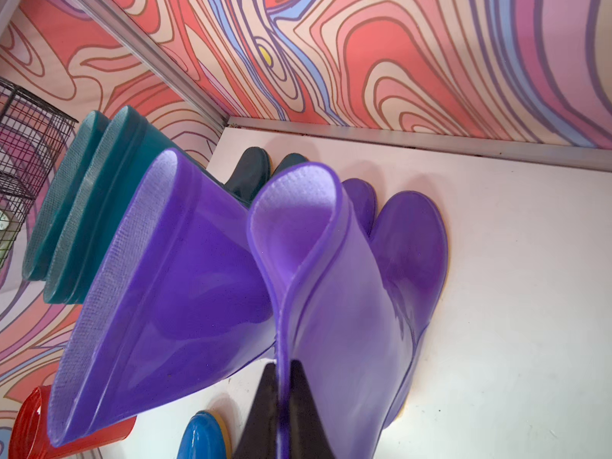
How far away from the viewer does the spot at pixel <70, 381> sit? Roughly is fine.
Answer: About 15 centimeters
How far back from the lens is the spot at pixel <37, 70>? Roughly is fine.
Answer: About 39 centimeters
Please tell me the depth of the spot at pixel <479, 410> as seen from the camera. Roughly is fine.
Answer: About 27 centimeters
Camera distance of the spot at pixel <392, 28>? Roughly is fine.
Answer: About 28 centimeters
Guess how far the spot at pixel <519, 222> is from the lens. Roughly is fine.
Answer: About 30 centimeters
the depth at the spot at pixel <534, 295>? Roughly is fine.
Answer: About 27 centimeters
